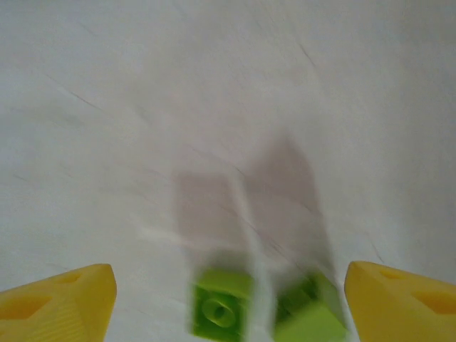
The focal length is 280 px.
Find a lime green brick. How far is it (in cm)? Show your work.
Pixel: (222, 291)
Endpoints: (193, 301), (247, 309)
Apparent span = √((247 - 193)² + (309 - 301)²) = 55 px
Actual span ≈ 3.0 cm
Distance = focal length · actual span / apparent span = 280 · 3.0 / 55 = 15.3 cm
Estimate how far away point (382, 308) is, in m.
0.073
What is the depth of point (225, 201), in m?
0.162
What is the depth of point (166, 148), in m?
0.168
